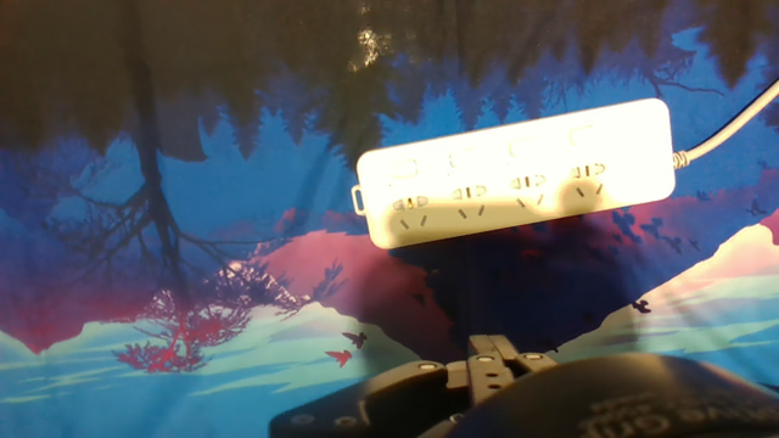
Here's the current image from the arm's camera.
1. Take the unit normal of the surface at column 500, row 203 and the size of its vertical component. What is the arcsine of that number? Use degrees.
88 deg
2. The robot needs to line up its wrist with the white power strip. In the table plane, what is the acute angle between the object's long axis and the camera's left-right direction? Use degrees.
11 deg
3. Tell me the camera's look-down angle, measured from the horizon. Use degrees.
80 deg
